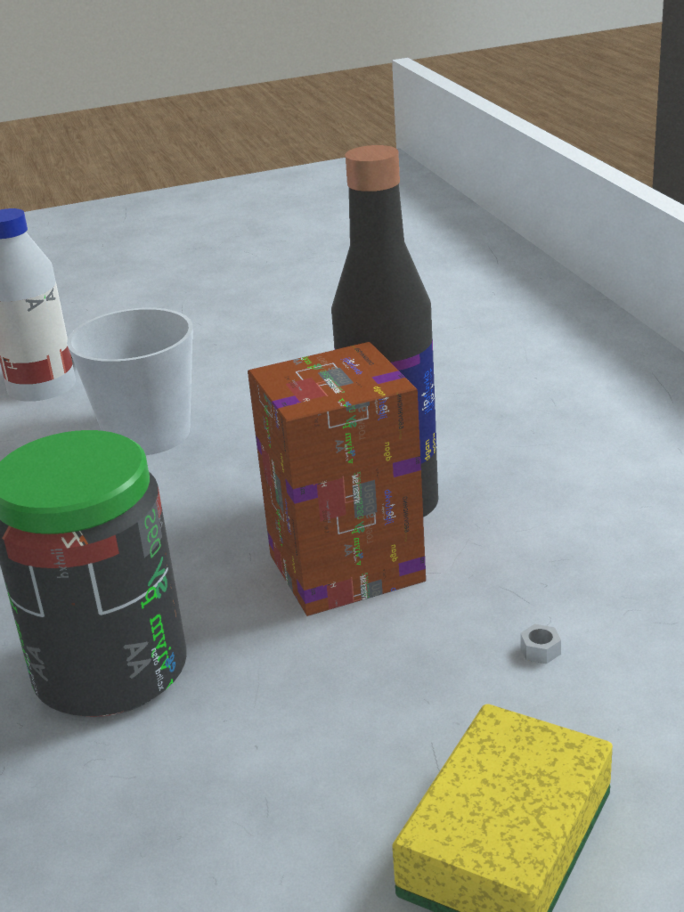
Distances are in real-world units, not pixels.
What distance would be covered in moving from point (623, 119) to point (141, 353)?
147.06 inches

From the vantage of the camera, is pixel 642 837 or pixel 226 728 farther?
pixel 226 728

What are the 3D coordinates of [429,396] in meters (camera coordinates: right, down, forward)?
(0.054, -0.036, 0.747)

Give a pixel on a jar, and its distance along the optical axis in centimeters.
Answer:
(89, 573), 58.9 centimeters

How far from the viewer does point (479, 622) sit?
2.252 feet

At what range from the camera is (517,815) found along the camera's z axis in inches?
20.52

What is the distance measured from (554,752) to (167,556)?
8.62 inches

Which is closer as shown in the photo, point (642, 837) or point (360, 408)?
point (642, 837)

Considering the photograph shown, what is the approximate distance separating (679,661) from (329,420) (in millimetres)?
225

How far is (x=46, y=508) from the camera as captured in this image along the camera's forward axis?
22.61 inches

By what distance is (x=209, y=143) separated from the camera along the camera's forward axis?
440.5cm

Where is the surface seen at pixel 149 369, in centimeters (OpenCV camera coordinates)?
(-13.1, -5.9, 83.2)

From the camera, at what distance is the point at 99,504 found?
0.58 metres

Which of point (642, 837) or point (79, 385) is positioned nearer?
point (642, 837)

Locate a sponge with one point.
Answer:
[503,817]

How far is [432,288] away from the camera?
110.1 cm

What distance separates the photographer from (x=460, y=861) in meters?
0.50

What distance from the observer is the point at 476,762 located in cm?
54.9

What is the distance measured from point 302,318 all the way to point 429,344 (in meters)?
0.35
